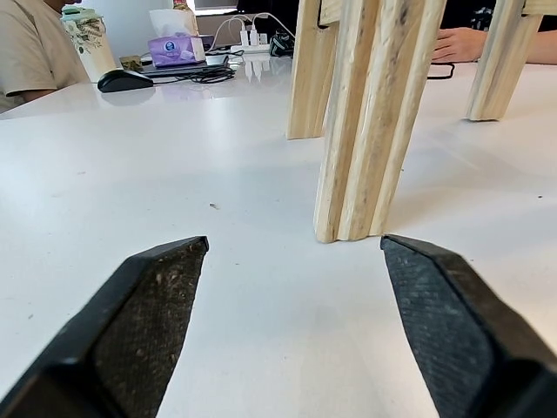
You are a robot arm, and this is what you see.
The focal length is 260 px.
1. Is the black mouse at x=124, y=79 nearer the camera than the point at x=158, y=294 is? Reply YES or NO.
NO
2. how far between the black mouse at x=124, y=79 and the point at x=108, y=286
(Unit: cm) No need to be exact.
About 71 cm, straight-line.
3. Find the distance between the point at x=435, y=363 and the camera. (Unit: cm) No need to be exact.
Maybe 7 cm.
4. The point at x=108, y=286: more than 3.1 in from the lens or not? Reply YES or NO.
NO
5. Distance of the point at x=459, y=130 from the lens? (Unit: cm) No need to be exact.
29 cm or so.
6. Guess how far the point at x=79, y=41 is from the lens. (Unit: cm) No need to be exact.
I'd estimate 63 cm.
